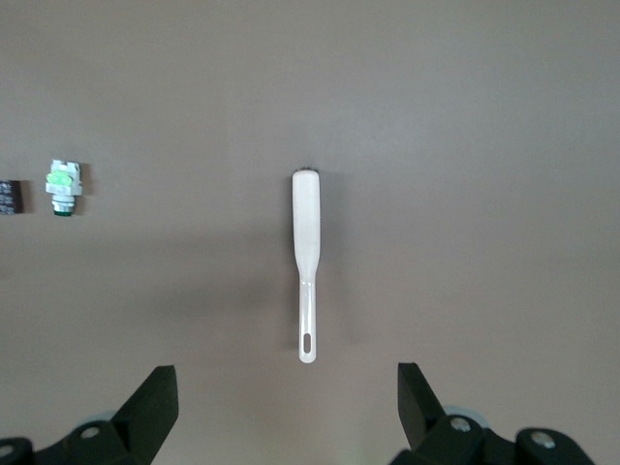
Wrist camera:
Q: Could you estimate how far point x=339, y=359 is from the camera? Round it.
A: That's 63cm.
Q: Can you estimate how far point x=339, y=359 is from point x=156, y=242? Round it.
A: It's about 36cm.
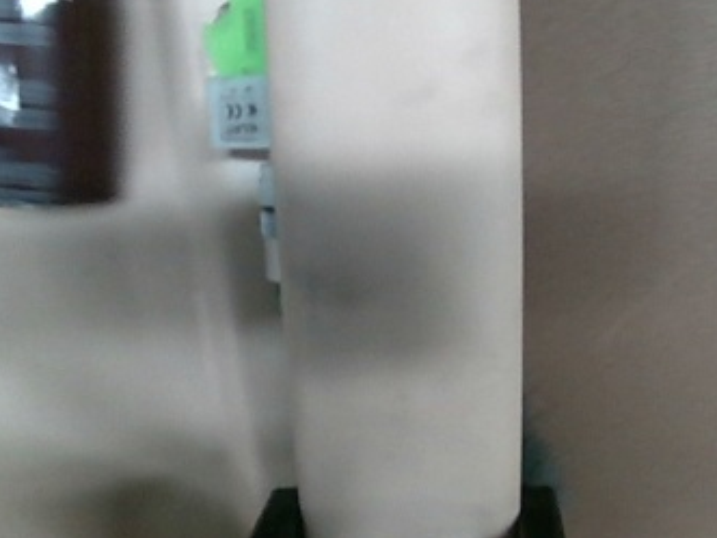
Q: Could you estimate how far point x=566, y=405 is from the camera? Round it.
A: That's 19cm.
Q: Can you estimate how far point x=566, y=405 is from point x=59, y=262? Round it.
A: It's about 13cm.
